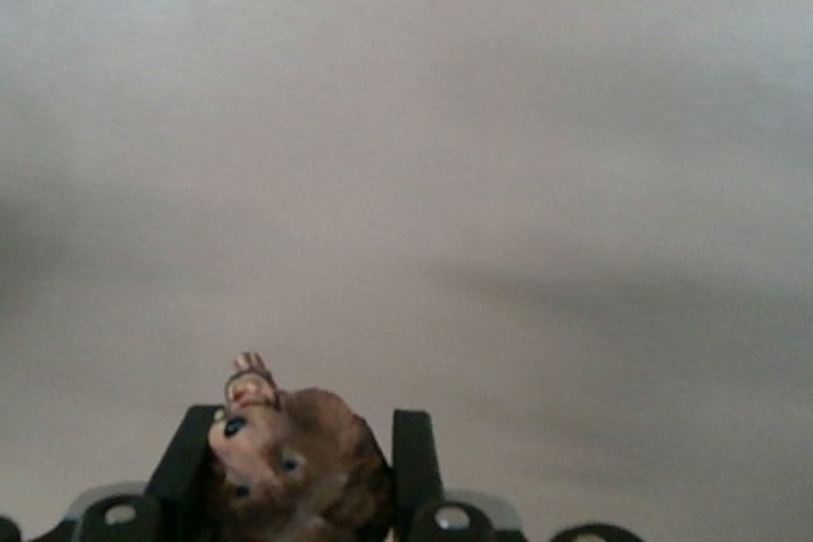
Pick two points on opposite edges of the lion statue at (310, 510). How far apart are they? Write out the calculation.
True size ~ 2.9 cm
Edge pixels: (215, 517), (392, 505)
Size in the image = sqrt((392 - 215)**2 + (517 - 505)**2) = 177 px
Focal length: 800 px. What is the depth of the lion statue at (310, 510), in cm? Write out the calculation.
Distance from the camera = focal length * true size / size in the image = 800 * 2.9 / 177 = 13.1 cm
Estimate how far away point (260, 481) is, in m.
0.122
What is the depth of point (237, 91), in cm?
31.0
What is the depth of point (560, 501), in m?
0.331
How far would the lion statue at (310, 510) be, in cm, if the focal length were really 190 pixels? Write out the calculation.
Distance from the camera = focal length * true size / size in the image = 190 * 2.9 / 177 = 3.1 cm
